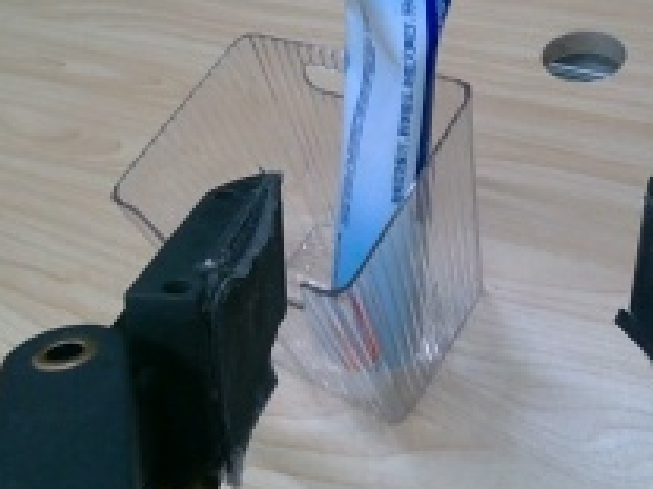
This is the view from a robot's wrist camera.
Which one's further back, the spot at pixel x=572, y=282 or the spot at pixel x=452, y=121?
spot at pixel x=572, y=282
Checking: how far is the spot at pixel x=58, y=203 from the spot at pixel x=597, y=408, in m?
0.331
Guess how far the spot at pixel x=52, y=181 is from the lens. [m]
0.451
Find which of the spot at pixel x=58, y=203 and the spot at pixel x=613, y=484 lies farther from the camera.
spot at pixel x=58, y=203
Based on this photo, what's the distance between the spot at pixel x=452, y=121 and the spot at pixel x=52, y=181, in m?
0.312
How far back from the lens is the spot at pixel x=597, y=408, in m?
0.266
